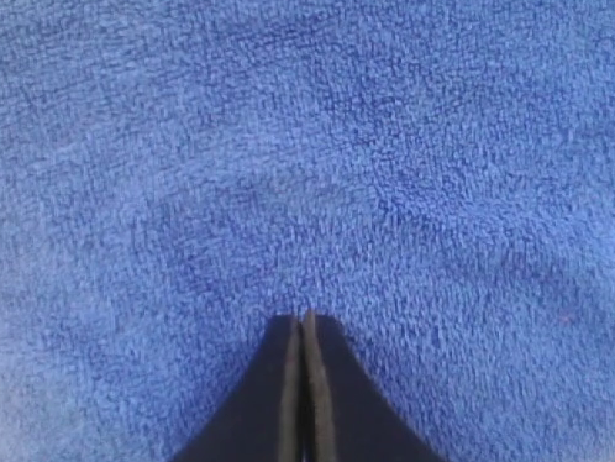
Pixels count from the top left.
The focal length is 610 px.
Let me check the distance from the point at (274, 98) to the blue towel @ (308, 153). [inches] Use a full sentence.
The straight-line distance between the point at (274, 98) and the blue towel @ (308, 153) is 0.5 inches.
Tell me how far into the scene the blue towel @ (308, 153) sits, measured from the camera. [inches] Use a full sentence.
The camera is separated from the blue towel @ (308, 153) by 4.5 inches.
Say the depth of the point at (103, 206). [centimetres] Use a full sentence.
The point at (103, 206) lies at roughly 11.0 centimetres from the camera.
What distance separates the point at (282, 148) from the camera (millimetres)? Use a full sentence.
From the viewpoint of this photo, the point at (282, 148) is 113 millimetres away.
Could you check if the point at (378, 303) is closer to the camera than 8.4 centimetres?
No.
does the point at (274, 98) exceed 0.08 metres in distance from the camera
Yes.
